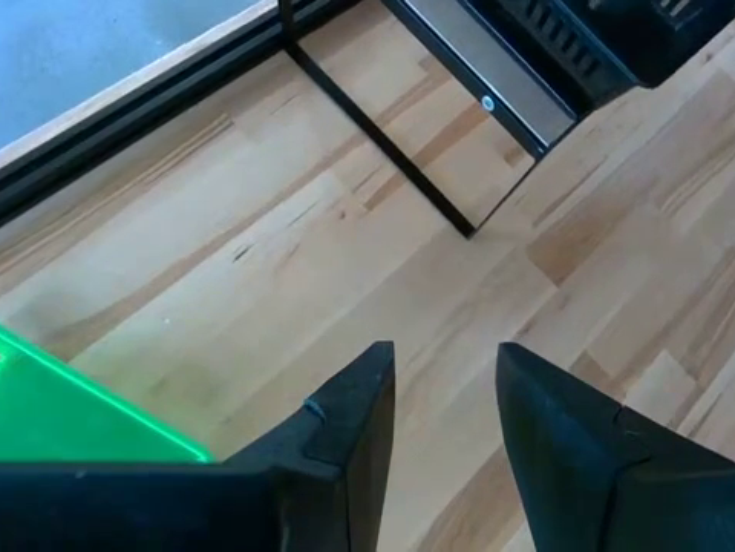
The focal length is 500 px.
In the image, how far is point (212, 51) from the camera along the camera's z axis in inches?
14.24

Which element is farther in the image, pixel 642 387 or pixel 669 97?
pixel 669 97

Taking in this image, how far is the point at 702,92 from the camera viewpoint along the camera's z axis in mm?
426

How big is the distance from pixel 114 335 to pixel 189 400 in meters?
0.062

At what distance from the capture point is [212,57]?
0.363 meters

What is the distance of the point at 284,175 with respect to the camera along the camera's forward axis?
14.12 inches

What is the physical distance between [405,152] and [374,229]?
0.067 metres

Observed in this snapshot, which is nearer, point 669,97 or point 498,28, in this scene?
point 498,28

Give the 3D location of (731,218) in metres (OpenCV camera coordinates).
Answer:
(0.308, -0.049, 0.392)

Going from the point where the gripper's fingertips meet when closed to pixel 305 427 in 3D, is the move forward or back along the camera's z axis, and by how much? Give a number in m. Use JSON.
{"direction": "back", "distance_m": 0.040}

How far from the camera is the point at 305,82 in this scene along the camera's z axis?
38.0cm

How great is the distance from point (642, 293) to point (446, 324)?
0.159 metres

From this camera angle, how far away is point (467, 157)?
14.93 inches

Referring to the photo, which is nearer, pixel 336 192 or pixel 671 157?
pixel 336 192

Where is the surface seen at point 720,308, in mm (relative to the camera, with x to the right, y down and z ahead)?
(280, 26, 368)

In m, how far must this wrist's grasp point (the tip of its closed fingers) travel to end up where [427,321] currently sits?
0.235

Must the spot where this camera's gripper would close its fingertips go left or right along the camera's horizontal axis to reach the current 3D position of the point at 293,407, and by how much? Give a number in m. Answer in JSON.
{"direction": "left", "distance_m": 0.066}

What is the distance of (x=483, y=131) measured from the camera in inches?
15.24

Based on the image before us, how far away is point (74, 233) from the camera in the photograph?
33.2 centimetres

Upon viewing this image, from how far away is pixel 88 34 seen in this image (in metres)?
1.244

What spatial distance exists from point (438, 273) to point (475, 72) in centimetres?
15.6

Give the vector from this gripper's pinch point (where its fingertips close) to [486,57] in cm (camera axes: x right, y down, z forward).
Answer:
(3.5, -12.0, 11.5)

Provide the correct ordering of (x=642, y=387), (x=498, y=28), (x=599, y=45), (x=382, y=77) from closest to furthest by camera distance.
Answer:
(x=599, y=45)
(x=498, y=28)
(x=642, y=387)
(x=382, y=77)

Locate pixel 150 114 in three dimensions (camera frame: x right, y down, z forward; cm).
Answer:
(-14.5, -10.9, 34.8)

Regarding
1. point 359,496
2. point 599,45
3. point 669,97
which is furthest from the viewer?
point 669,97

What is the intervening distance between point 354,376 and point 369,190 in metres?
0.287

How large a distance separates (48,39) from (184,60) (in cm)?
114.9
